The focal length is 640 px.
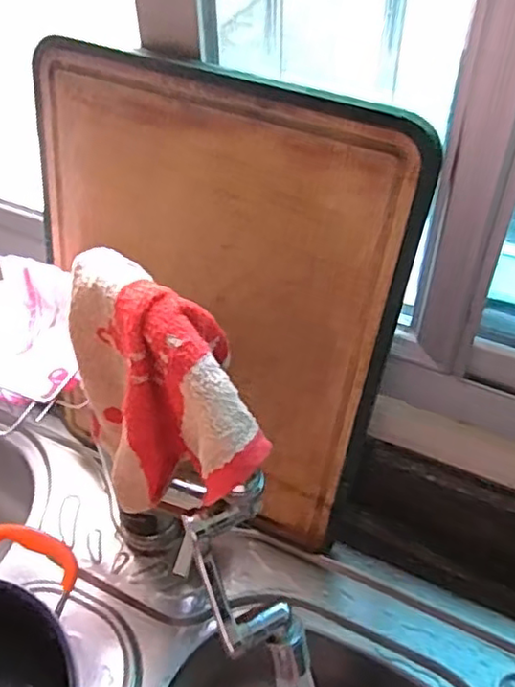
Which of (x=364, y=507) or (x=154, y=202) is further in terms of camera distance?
(x=364, y=507)

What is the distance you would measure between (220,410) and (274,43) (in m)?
0.485

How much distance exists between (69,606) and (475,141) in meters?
0.524

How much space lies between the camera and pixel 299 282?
0.455m

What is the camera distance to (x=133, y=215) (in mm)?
483

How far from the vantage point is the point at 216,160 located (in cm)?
43.0

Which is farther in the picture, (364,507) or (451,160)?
(364,507)

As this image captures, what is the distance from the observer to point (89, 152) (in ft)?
1.530

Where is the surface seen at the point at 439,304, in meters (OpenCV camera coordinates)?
(0.126, -0.028, 0.443)

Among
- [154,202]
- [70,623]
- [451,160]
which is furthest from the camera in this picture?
[70,623]

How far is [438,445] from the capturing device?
1.799ft

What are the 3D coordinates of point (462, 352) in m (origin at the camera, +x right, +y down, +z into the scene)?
(0.151, 0.006, 0.474)

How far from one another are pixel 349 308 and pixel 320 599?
11.53 inches

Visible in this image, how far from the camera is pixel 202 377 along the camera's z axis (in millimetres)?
314

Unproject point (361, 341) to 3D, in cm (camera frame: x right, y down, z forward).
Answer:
(7.3, -0.2, 45.1)

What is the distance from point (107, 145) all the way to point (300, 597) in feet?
1.392

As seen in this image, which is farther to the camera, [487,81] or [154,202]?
[154,202]

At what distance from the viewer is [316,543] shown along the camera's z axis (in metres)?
0.574

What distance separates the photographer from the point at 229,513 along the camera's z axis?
359mm

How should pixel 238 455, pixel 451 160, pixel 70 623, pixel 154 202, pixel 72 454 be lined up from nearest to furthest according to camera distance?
1. pixel 238 455
2. pixel 451 160
3. pixel 154 202
4. pixel 70 623
5. pixel 72 454

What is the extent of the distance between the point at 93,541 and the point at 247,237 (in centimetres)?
35.0

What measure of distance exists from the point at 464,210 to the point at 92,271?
227mm

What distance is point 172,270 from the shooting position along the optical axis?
19.63 inches
